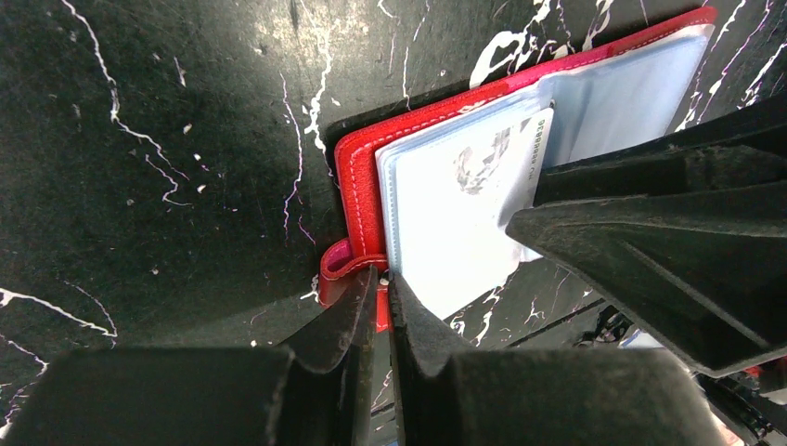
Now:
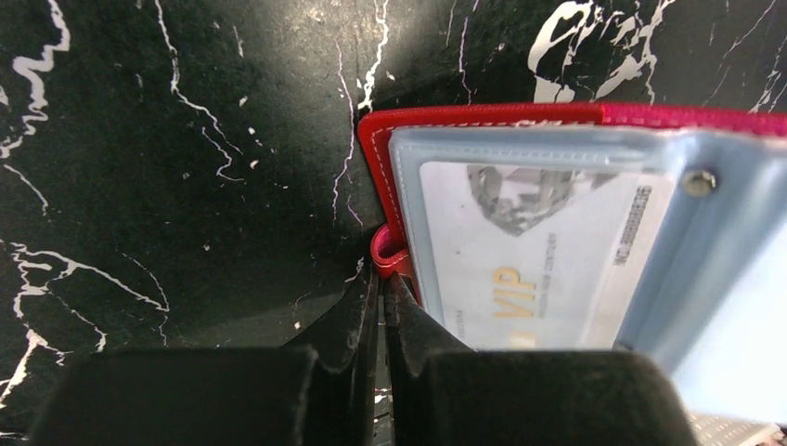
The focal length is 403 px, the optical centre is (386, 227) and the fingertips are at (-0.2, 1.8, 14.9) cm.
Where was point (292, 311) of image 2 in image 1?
[248, 330]
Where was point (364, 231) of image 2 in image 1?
[317, 249]
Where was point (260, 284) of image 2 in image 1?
[213, 305]
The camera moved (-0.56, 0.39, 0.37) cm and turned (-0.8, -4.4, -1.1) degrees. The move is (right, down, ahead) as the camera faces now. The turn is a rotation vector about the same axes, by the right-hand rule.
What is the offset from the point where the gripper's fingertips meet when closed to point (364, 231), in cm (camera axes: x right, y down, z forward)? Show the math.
Match in image 1: (317, 249)
Lens distortion: small
Without the rotation = (317, 249) rotated by (0.8, 4.4, 1.1) degrees = (348, 242)
Disparity in x = 348 - 364 = -16 px
Pixels from centre = 348 - 386 = -38 px
Depth = (focal length × move right - pixels from centre × move ahead) / disparity = (403 × (-0.56) - (-38) × 0.37) / (-16) = (-225.68 - (-14.06)) / (-16) = -211.62 / (-16) = 13.2 cm
Right of the camera = (x - centre x) × depth / focal length = (364 - 386) × 13.2 / 403 = -0.7 cm
Down from the camera = (y - centre y) × depth / focal length = (231 - 227) × 13.2 / 403 = 0.1 cm
Offset = (right, down, depth) - fingertips = (-0.7, 0.1, 13.2) - (-0.2, 1.8, 14.9) = (-0.5, -1.7, -1.7) cm
Between the fingers? no
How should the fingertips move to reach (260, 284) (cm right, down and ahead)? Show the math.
Match in image 1: (213, 305)
Lens distortion: small, but the parallax is too slight for a reliable depth
Depth by eye ≈ 13.0 cm
Right of the camera = (x - centre x) × depth / focal length = (260 - 386) × 13.0 / 403 = -4.1 cm
Down from the camera = (y - centre y) × depth / focal length = (284 - 227) × 13.0 / 403 = 1.8 cm
Offset = (right, down, depth) - fingertips = (-4.1, 1.8, 13.0) - (-0.2, 1.8, 14.9) = (-3.9, 0.0, -1.9) cm
Between the fingers? maybe
